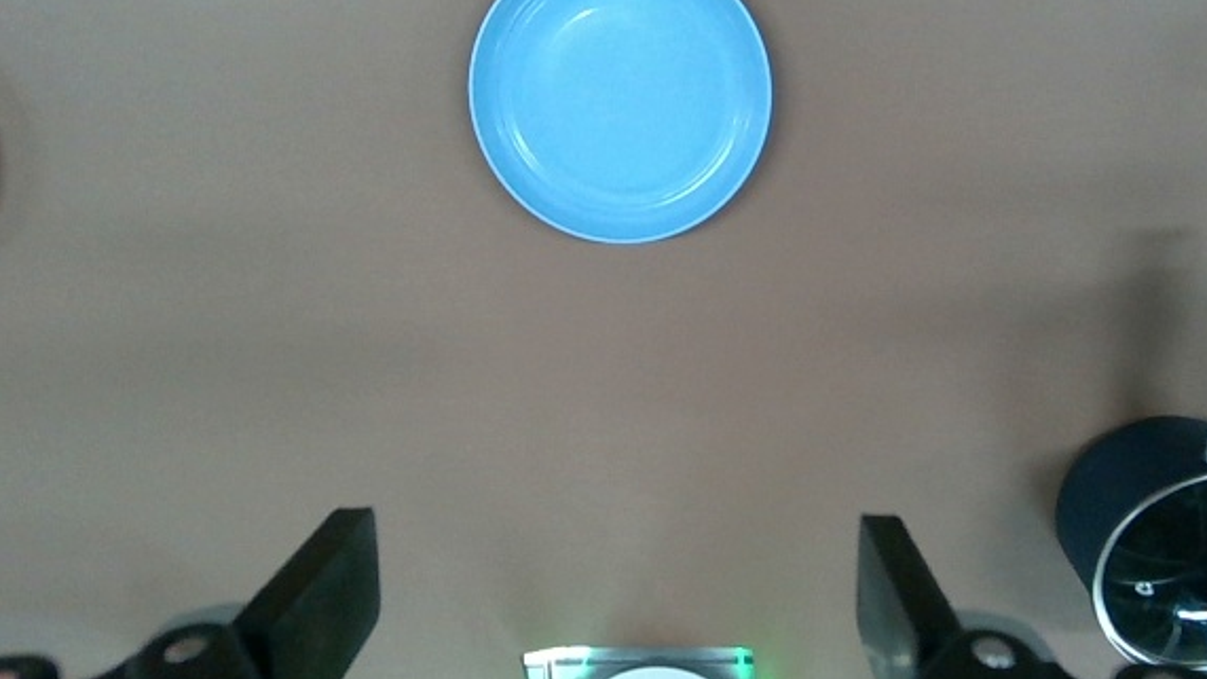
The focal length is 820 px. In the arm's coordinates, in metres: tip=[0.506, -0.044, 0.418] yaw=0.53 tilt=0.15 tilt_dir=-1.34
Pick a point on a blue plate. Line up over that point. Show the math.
Blue plate: pixel (620, 85)
Spot straight below the gripper: (684, 167)
Error right in the picture ≈ -0.043 m
Error up in the picture ≈ 0.055 m
Picture right, in the arm's axes = (cos(yaw), sin(yaw)) = (cos(0.53), sin(0.53)) = (0.863, 0.506)
Picture up, in the arm's axes = (-sin(yaw), cos(yaw)) = (-0.506, 0.863)
Move = error right * picture right + error up * picture up = -0.043 * (0.863, 0.506) + 0.055 * (-0.506, 0.863) = (-0.065, 0.026) m
Goal = tip + move = (0.506, -0.044) + (-0.065, 0.026) = (0.441, -0.018) m
Length of the move = sqrt((-0.065)^2 + 0.026^2) = 0.070 m
Already lined up (within 0.02 m)? 0.070 >= 0.02, so no
